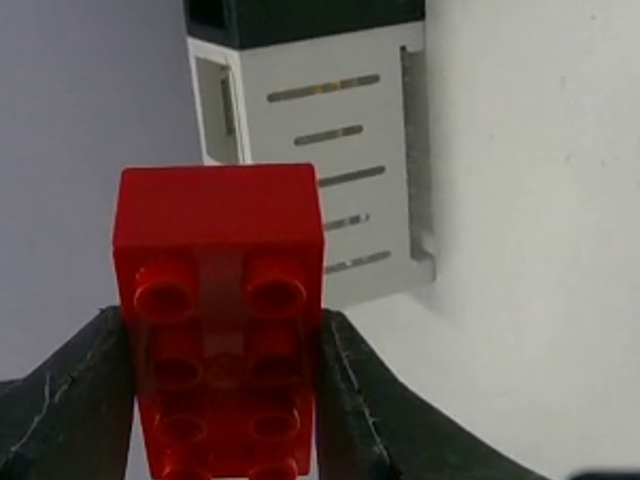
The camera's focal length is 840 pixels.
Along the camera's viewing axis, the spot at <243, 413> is 14.5 centimeters out.
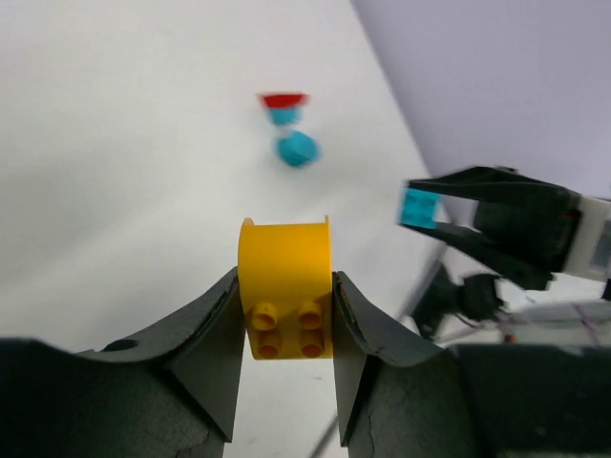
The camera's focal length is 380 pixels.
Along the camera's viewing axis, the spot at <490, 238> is 34.3 centimeters out.
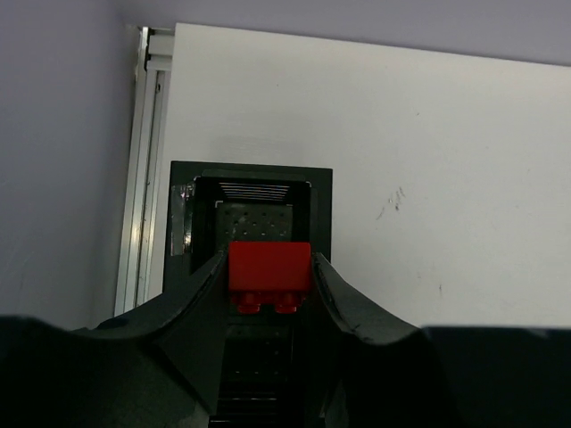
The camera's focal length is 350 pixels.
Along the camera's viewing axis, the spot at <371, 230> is 36.5 centimeters out.
